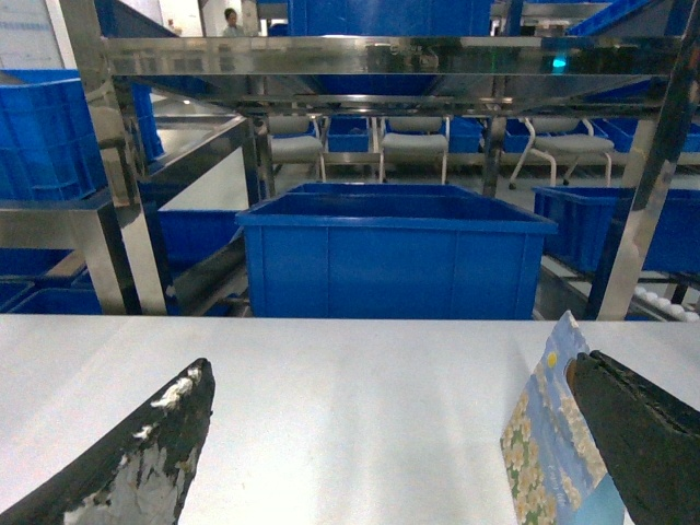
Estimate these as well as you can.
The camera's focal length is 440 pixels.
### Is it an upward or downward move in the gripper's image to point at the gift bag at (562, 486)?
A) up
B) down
B

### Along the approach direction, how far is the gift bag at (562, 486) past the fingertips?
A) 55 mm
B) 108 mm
B

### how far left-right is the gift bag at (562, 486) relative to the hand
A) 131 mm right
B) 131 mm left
A

